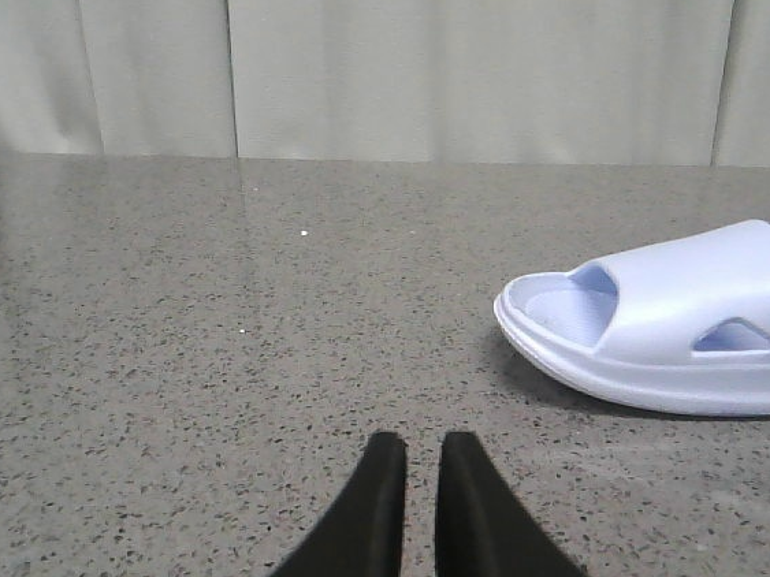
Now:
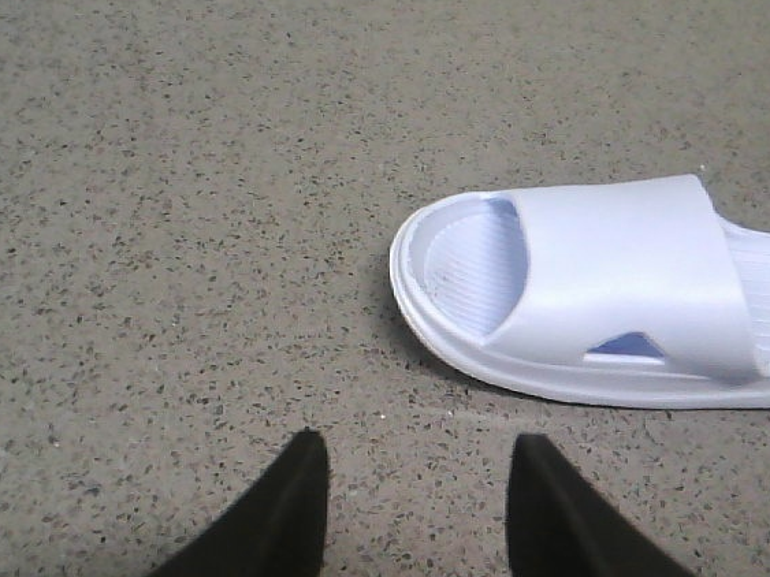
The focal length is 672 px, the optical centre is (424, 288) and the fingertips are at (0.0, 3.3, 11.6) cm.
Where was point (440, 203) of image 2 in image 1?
[529, 274]
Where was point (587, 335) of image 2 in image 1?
[688, 325]
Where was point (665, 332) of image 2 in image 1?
[761, 314]
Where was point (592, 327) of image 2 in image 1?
[692, 317]
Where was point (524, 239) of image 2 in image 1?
[612, 285]
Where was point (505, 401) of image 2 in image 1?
[628, 421]
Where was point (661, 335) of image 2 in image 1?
[758, 317]
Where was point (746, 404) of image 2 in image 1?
out of view
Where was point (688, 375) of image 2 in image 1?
out of view
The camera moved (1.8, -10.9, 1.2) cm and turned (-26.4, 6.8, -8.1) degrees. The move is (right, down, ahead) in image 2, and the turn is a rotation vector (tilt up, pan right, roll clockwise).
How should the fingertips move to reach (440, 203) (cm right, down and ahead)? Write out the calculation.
Same point in image 1: (529, 274)
Lens distortion: small
Without the rotation = (529, 274) rotated by (26.4, -6.8, 8.1) degrees = (480, -48)
Parallax in y = -48 − 203 = -251 px
Pixels from centre = -48 − 288 = -336 px
Depth = (focal length × move down − pixels from centre × move ahead) / parallax = (672 × (-10.9) − (-336) × 1.2) / (-251) = (-7324.8 − (-403.2)) / (-251) = -6921.6 / (-251) = 27.6 cm
Right of the camera = (x − centre x) × depth / focal length = (440 − 424) × 27.6 / 672 = 0.7 cm
Down from the camera = (y − centre y) × depth / focal length = (203 − 288) × 27.6 / 672 = -3.5 cm
Offset = (right, down, depth) − fingertips = (0.7, -3.5, 27.6) − (0.0, 3.3, 11.6) = (0.7, -6.8, 16.0) cm
Would the fingertips close on that exact spot? no
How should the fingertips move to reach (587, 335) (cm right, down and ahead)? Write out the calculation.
Same point in image 1: (688, 325)
Lens distortion: small
Without the rotation = (688, 325) rotated by (26.4, -6.8, 8.1) degrees = (629, 40)
Parallax in y = 40 − 335 = -295 px
Pixels from centre = 40 − 288 = -248 px
Depth = (focal length × move down − pixels from centre × move ahead) / parallax = (672 × (-10.9) − (-248) × 1.2) / (-295) = (-7324.8 − (-297.6)) / (-295) = -7027.2 / (-295) = 23.8 cm
Right of the camera = (x − centre x) × depth / focal length = (587 − 424) × 23.8 / 672 = 5.8 cm
Down from the camera = (y − centre y) × depth / focal length = (335 − 288) × 23.8 / 672 = 1.7 cm
Offset = (right, down, depth) − fingertips = (5.8, 1.7, 23.8) − (0.0, 3.3, 11.6) = (5.8, -1.6, 12.2) cm
Would the fingertips close on that exact spot? no
